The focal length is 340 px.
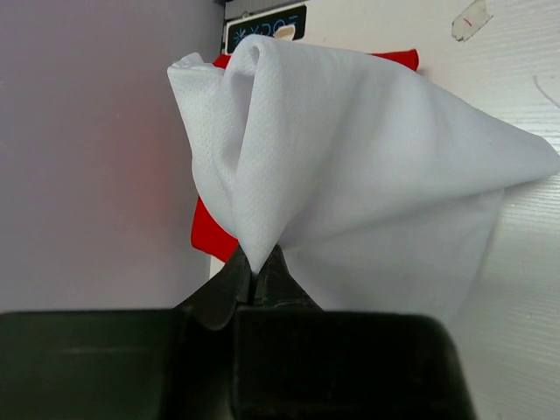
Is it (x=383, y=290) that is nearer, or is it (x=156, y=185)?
(x=383, y=290)

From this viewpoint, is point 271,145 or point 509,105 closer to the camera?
point 271,145

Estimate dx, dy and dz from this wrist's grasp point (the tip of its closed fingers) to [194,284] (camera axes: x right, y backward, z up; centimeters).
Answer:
(-10.4, -33.0, -8.3)

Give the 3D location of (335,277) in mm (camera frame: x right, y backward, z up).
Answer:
(35, -193, -36)

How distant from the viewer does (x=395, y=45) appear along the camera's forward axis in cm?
29.7

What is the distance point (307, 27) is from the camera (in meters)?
0.349

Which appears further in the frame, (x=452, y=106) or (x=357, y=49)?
(x=357, y=49)

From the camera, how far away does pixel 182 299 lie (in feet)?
1.530

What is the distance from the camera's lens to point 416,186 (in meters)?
0.183

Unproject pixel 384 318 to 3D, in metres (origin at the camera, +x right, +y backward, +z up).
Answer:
(0.011, -0.034, -0.011)

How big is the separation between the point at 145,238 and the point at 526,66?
399 millimetres

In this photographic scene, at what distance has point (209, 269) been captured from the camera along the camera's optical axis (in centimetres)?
49.1

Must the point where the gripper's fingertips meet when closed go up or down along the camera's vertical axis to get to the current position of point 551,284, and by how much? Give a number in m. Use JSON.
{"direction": "down", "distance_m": 0.033}

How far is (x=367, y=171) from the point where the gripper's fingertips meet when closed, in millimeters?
70

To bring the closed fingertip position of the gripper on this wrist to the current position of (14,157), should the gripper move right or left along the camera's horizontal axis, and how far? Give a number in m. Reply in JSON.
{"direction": "left", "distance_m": 0.220}

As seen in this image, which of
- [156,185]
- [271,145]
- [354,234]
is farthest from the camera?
[156,185]

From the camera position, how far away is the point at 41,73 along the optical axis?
302 mm

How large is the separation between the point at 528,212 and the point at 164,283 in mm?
392

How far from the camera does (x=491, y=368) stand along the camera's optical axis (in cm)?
25.9

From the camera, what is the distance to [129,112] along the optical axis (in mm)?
373

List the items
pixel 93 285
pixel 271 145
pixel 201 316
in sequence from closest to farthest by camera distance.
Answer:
pixel 201 316 → pixel 271 145 → pixel 93 285

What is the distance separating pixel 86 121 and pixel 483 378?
16.46 inches

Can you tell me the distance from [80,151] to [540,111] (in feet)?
1.287

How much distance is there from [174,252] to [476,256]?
34.2 centimetres

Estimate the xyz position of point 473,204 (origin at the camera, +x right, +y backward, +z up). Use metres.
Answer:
(0.141, -0.240, 0.006)

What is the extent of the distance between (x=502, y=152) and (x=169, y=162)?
34.7cm

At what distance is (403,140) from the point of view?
0.584ft
